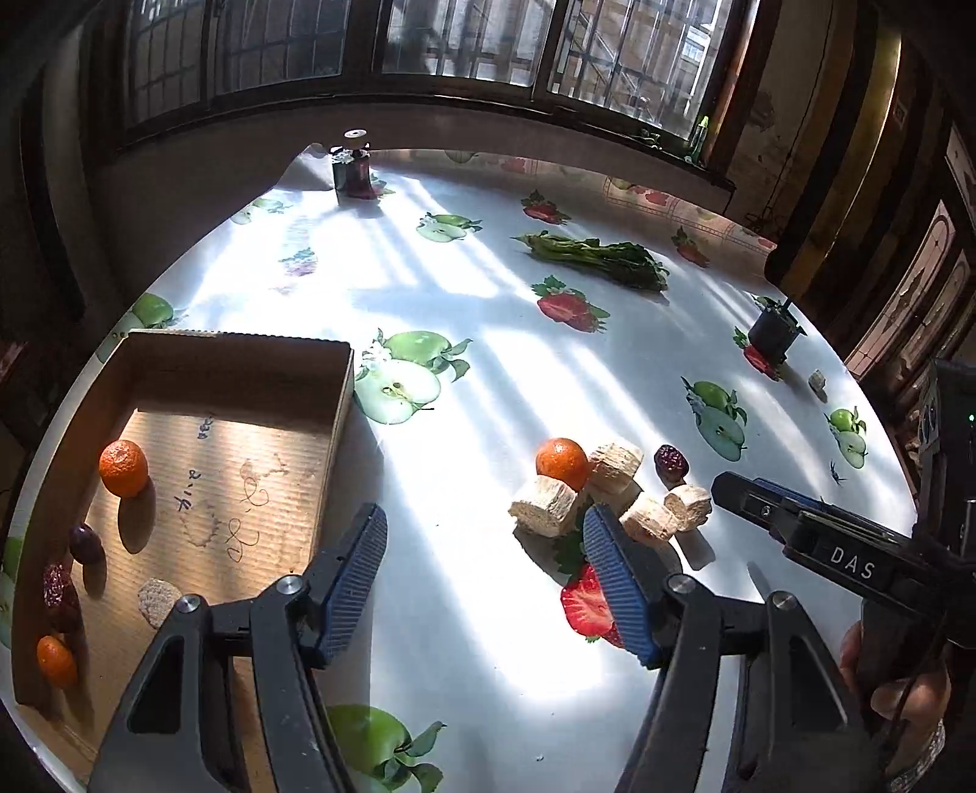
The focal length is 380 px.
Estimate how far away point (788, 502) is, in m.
0.126
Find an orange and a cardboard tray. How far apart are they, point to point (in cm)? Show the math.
Orange: at (560, 458), depth: about 19.7 cm
Cardboard tray: at (235, 422), depth: about 20.1 cm
Offset in the image plane: about 20.0 cm
Depth offset = 20.1 - 19.7 = 0.4 cm
Distance = sqrt(offset in the image plane^2 + depth offset^2) = sqrt(20.0^2 + 0.4^2) = 20.0 cm
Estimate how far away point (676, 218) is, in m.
0.526
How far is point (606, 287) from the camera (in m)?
0.389
